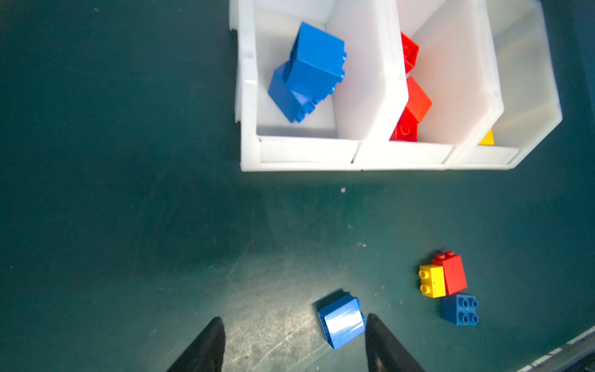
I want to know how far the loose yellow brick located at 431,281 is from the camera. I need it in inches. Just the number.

9.4

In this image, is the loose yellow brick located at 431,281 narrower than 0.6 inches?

No

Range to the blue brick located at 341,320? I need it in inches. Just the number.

7.9

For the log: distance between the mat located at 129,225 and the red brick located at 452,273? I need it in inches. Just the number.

13.4

